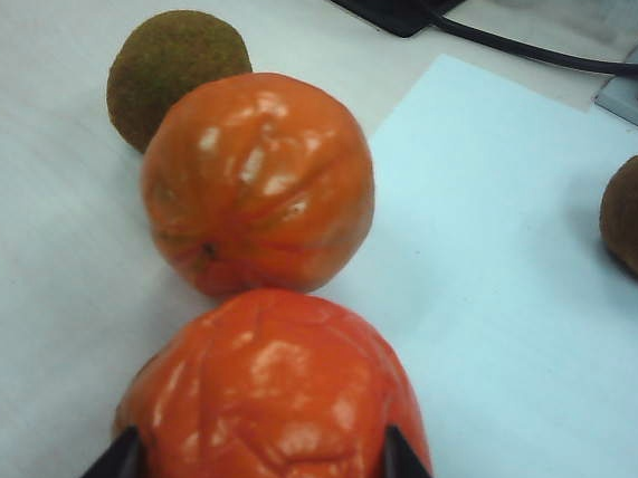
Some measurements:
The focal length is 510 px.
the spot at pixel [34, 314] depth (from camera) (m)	0.177
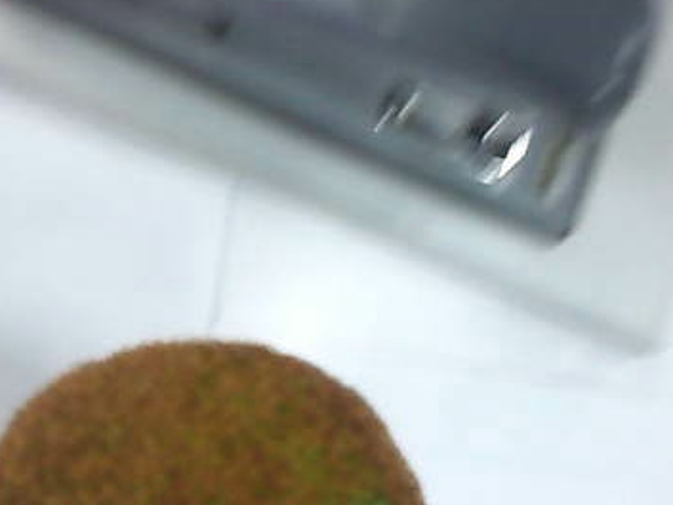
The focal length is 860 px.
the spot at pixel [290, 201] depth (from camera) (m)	0.183
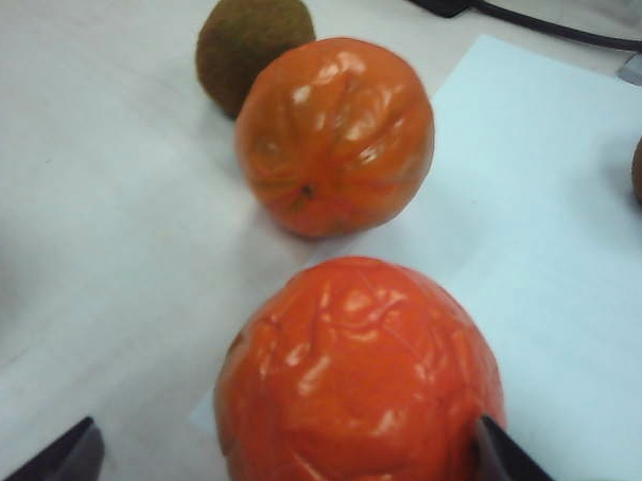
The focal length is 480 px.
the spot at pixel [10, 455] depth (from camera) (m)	0.154
